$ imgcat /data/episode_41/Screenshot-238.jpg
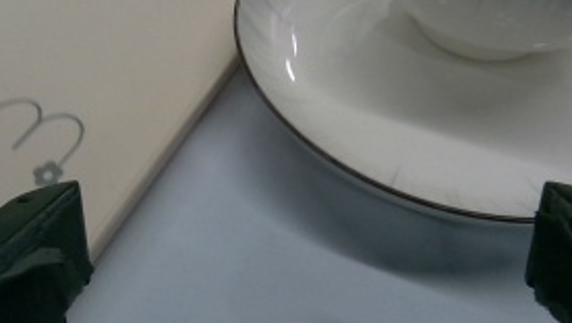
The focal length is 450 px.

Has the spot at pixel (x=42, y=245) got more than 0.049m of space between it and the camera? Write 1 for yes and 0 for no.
1
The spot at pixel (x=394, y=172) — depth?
0.161m
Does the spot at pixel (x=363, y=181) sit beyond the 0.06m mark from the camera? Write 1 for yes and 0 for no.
1
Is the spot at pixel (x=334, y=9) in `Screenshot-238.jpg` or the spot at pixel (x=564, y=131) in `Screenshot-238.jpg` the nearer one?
the spot at pixel (x=564, y=131) in `Screenshot-238.jpg`
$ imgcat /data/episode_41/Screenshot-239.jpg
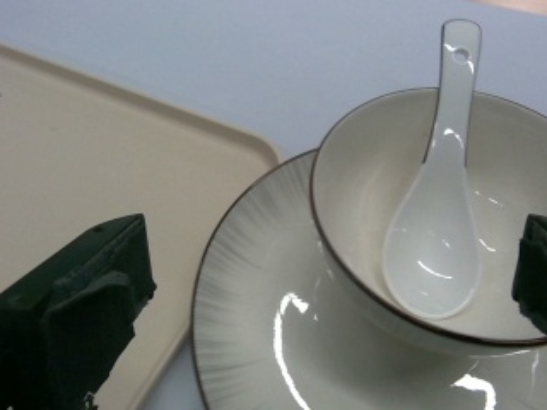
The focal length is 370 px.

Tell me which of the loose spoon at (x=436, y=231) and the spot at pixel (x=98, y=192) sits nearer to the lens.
the loose spoon at (x=436, y=231)
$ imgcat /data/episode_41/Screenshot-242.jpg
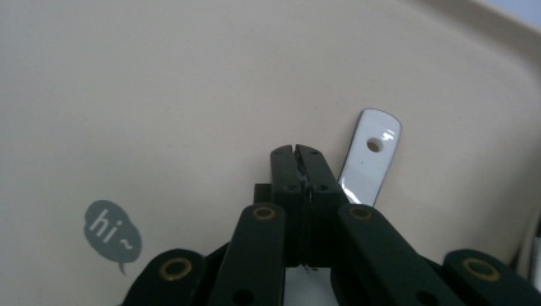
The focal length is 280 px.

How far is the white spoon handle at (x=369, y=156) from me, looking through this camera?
0.118m
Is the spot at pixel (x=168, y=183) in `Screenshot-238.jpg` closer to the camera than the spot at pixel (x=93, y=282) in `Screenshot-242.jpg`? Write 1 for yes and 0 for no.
0
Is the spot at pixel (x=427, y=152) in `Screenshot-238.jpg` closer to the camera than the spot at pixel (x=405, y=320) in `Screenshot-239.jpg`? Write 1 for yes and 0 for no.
0
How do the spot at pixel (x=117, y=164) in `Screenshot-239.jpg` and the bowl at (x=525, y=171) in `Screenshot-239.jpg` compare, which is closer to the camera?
the bowl at (x=525, y=171) in `Screenshot-239.jpg`
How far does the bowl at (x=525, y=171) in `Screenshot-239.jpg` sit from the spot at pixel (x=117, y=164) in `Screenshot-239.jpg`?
0.237m
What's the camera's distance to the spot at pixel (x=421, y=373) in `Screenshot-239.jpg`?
0.162m
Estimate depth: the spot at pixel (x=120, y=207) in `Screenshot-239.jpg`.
0.235m
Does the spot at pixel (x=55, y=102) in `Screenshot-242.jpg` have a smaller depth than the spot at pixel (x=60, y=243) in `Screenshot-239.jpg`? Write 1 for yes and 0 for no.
1
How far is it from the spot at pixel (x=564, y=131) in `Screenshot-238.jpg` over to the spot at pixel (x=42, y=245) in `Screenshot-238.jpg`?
0.182m
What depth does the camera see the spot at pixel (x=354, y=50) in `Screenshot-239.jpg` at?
0.304m
